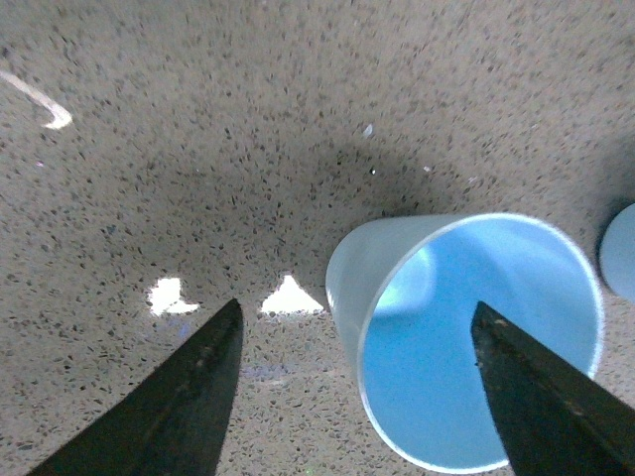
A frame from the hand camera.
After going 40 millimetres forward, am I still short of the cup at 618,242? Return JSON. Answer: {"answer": true}
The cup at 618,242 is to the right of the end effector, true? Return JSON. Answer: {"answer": true}
